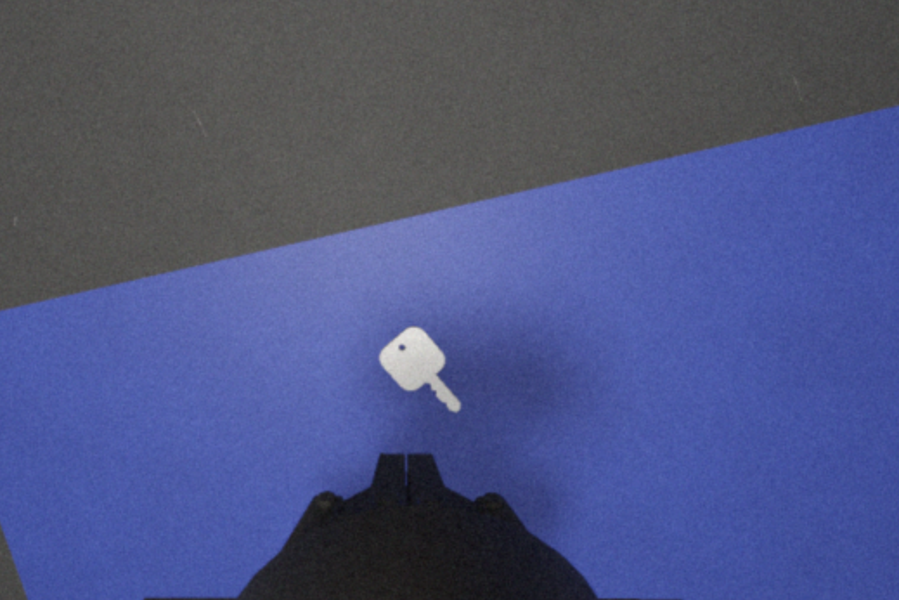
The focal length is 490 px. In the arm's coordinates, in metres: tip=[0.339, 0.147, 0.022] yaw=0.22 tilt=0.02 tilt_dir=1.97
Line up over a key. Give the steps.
Key: at (418, 363)
Going straight down, the gripper lands at: (400, 380)
Error right in the picture ≈ 0.009 m
Error up in the picture ≈ 0.009 m
Picture right, in the arm's axes = (cos(yaw), sin(yaw)) = (cos(0.22), sin(0.22)) = (0.976, 0.218)
Picture up, in the arm's axes = (-sin(yaw), cos(yaw)) = (-0.218, 0.976)
Move = error right · picture right + error up · picture up = 0.009 · (0.976, 0.218) + 0.009 · (-0.218, 0.976) = (0.007, 0.011) m
Goal = tip + move = (0.339, 0.147) + (0.007, 0.011) = (0.346, 0.158) m
Distance to move = √(0.007² + 0.011²) = 0.013 m
Already lined up (within 0.02 m)? 0.013 < 0.02, so yes
